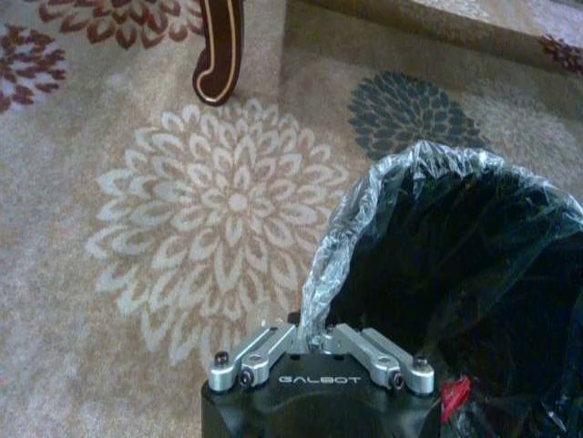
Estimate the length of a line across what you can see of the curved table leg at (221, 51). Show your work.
True size ~ 6.8 cm
Edge pixels: (204, 50), (241, 54)
Apparent size = sqrt((241 - 204)**2 + (54 - 50)**2) = 37 px
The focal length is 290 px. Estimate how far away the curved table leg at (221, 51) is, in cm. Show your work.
Distance = focal length * true size / apparent size = 290 * 6.8 / 37 = 53.3 cm
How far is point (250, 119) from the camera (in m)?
0.606
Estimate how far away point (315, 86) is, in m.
0.703
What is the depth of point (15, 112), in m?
0.504
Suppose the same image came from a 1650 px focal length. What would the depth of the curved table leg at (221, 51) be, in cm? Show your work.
Distance = focal length * true size / apparent size = 1650 * 6.8 / 37 = 303.2 cm
